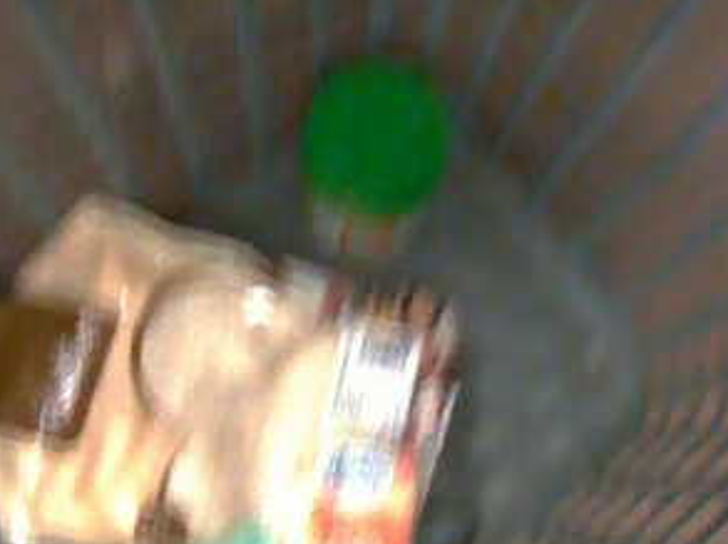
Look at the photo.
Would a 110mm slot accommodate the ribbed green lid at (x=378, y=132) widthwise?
yes

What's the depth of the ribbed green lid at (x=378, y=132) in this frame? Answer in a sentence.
The estimated depth of the ribbed green lid at (x=378, y=132) from the camera is 369mm.

